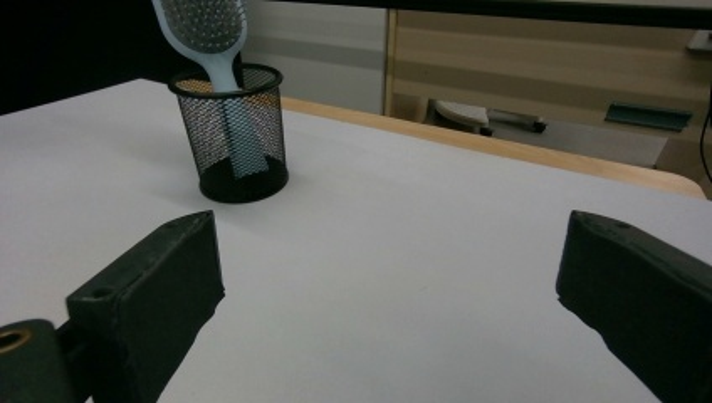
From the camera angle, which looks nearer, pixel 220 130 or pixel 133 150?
pixel 220 130

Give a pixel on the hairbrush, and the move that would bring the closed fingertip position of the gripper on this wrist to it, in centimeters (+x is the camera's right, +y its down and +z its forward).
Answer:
[210, 37], offset (-12.9, -14.2, 18.8)

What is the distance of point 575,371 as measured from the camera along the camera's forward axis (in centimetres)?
19.1

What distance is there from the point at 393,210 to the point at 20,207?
319 mm

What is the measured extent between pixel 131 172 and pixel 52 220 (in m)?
0.08

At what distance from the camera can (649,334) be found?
7.0 centimetres

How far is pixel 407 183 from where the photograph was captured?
0.35m

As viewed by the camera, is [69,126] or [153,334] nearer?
[153,334]

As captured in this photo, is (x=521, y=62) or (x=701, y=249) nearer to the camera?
(x=701, y=249)

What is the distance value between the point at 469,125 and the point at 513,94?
611 millimetres

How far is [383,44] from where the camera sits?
1427mm

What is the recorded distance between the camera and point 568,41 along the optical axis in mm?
1157

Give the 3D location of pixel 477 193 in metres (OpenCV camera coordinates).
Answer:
(0.112, -0.007, 0.334)

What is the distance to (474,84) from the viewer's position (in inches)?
54.37

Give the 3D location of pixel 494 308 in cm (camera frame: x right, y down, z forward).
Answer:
(8.6, 6.6, 22.6)

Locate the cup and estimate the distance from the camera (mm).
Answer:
(230, 135), 286 mm

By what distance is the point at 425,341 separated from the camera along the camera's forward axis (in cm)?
20.6

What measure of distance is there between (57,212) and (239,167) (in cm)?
15.9

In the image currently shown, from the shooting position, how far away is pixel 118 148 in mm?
407
